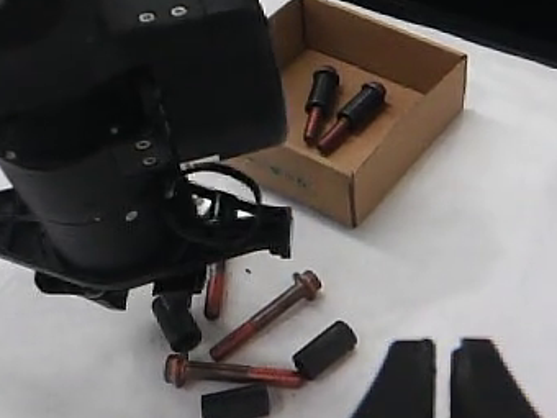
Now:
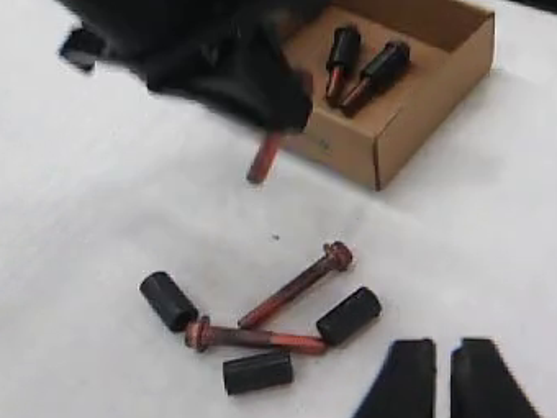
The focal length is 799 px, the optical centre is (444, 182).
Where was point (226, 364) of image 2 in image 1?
[204, 397]
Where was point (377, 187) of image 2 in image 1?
[353, 224]
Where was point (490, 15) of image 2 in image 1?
[462, 58]
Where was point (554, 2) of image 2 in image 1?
[524, 45]
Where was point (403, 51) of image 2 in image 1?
[379, 93]
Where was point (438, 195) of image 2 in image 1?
[412, 231]
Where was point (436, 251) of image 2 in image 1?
[410, 285]
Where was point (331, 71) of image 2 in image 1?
[310, 112]
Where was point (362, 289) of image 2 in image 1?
[338, 323]
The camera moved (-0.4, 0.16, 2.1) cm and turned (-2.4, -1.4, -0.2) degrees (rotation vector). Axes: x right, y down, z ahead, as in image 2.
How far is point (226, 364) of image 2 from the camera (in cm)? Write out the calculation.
Same point in image 1: (204, 397)
Lens distortion: small
Corrected for the turn = (204, 397) rotated by (2.4, 1.4, 0.2) degrees = (227, 359)
Disparity in y = 359 − 364 = -5 px, too small to triangulate
Estimated depth ≈ 40.9 cm
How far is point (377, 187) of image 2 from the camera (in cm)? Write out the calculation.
Same point in image 1: (353, 224)
Lens distortion: small
Corrected for the turn = (353, 224) rotated by (2.4, 1.4, 0.2) degrees = (373, 190)
Disparity in x = 373 − 377 = -4 px, too small to triangulate
Estimated depth ≈ 49.8 cm
